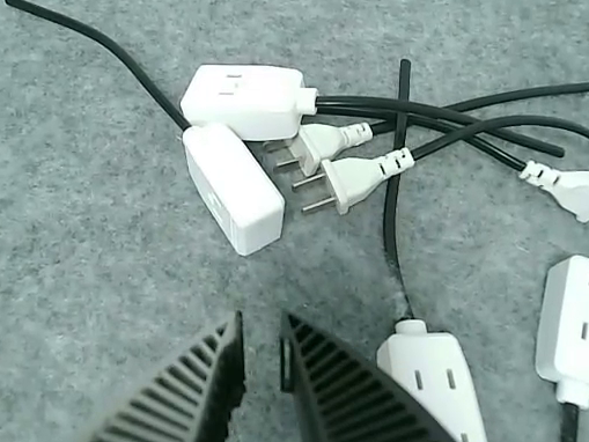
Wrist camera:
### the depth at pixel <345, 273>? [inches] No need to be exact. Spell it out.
nine inches

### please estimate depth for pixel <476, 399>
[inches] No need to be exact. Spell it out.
seven inches

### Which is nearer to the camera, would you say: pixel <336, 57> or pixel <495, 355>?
pixel <495, 355>

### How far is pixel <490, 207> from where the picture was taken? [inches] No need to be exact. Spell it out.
nine inches

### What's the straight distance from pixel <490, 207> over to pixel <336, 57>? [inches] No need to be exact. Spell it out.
four inches

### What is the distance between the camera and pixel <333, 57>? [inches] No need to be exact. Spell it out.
eleven inches

